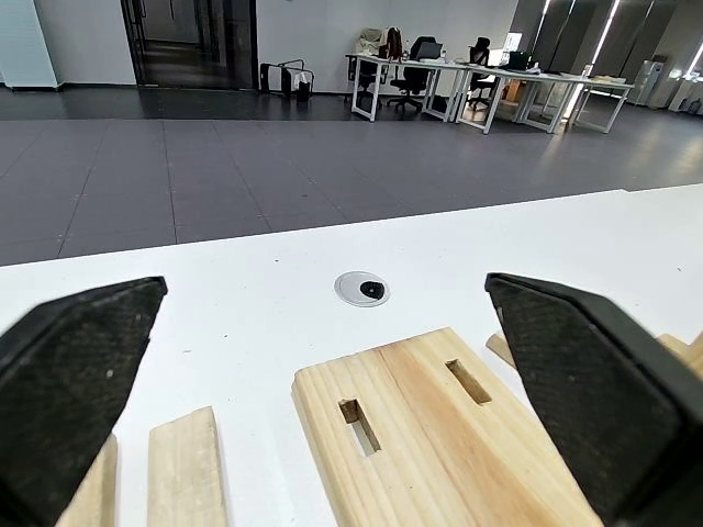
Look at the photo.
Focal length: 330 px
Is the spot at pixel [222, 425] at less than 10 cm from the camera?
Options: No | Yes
No
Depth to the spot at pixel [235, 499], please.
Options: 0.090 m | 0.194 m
0.194 m
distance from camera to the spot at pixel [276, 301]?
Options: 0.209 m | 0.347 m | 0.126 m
0.347 m
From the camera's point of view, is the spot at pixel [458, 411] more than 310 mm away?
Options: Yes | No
No
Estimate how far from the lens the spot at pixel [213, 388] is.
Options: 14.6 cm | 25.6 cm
25.6 cm
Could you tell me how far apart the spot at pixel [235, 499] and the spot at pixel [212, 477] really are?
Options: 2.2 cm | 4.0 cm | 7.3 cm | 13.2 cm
2.2 cm
